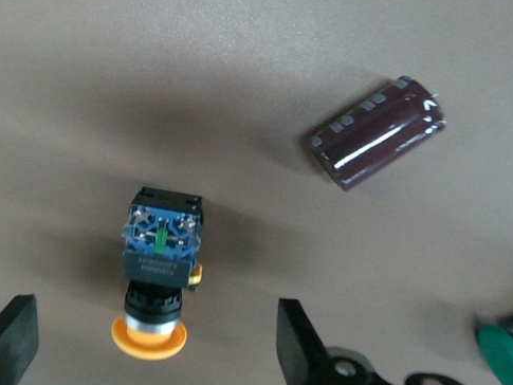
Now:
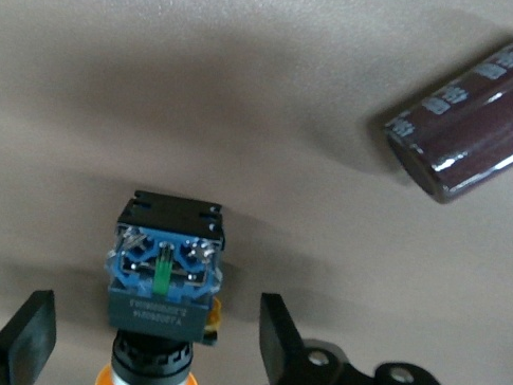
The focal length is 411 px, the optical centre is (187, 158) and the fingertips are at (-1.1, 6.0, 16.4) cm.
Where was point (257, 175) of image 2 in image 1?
[226, 173]
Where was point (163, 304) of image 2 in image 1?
[161, 260]
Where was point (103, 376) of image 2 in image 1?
[117, 320]
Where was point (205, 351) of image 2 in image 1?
[190, 296]
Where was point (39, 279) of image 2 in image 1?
[60, 242]
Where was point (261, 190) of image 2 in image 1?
[229, 184]
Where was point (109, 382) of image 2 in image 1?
[122, 320]
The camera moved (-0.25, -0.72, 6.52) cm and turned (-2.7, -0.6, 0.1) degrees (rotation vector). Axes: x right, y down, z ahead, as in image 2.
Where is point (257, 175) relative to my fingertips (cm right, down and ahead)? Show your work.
Same point in image 1: (226, 173)
Lens distortion: small
Without the rotation = (226, 173) rotated by (2.7, 0.6, -0.1) degrees = (230, 154)
Parallax in x = 230 - 257 = -27 px
Pixels from centre = 230 - 187 = 43 px
Depth = (focal length · move right - pixels from centre · move ahead) / parallax = (411 · (-0.25) - 43 · 6.52) / (-27) = (-102.75 - 280.36) / (-27) = -383.11 / (-27) = 14.2 cm
Right of the camera = (x - centre x) · depth / focal length = (257 - 187) · 14.2 / 411 = 2.4 cm
Down from the camera = (y - centre y) · depth / focal length = (175 - 158) · 14.2 / 411 = 0.6 cm
From the fingertips = (right, down, depth) - fingertips = (2.4, 0.6, 14.2) - (-1.1, 6.0, 16.4) = (3.5, -5.4, -2.2) cm
Would closing now pinch that exact spot? no
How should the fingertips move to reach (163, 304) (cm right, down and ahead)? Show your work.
Same point in image 1: (161, 260)
Lens distortion: small
Without the rotation = (161, 260) rotated by (2.7, 0.6, -0.1) degrees = (166, 240)
Parallax in y = 240 - 304 = -64 px
Pixels from centre = 240 - 158 = 82 px
Depth = (focal length · move down - pixels from centre · move ahead) / parallax = (411 · (-0.72) - 82 · 6.52) / (-64) = (-295.92 - 534.64) / (-64) = -830.56 / (-64) = 13.0 cm
Right of the camera = (x - centre x) · depth / focal length = (163 - 187) · 13.0 / 411 = -0.8 cm
Down from the camera = (y - centre y) · depth / focal length = (304 - 158) · 13.0 / 411 = 4.6 cm
From the fingertips = (right, down, depth) - fingertips = (-0.8, 4.6, 13.0) - (-1.1, 6.0, 16.4) = (0.3, -1.4, -3.4) cm
Would closing now pinch that exact spot? maybe
